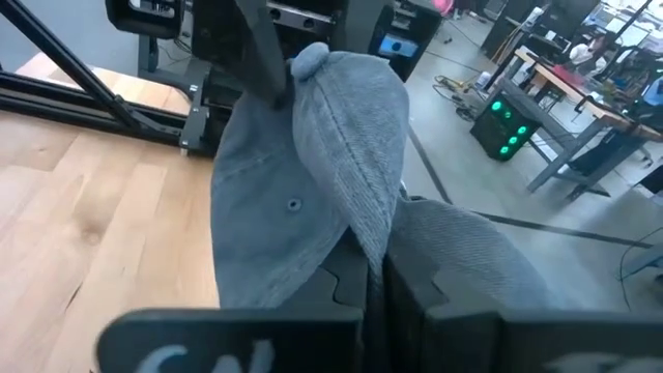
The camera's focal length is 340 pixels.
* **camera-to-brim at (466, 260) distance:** 10.8 cm
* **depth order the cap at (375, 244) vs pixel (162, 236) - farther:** Pixel (162, 236)
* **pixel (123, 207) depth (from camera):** 46.4 cm
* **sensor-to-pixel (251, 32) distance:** 15.3 cm
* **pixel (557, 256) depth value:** 237.8 cm
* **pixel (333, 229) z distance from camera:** 10.6 cm
